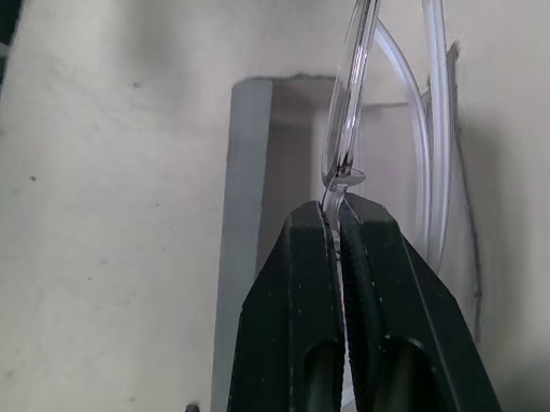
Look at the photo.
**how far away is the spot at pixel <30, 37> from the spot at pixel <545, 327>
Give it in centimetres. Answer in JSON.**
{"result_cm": 28.7}

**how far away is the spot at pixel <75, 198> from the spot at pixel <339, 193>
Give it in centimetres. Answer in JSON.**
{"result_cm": 15.6}

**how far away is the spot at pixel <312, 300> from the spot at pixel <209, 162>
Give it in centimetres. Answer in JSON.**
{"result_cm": 14.6}

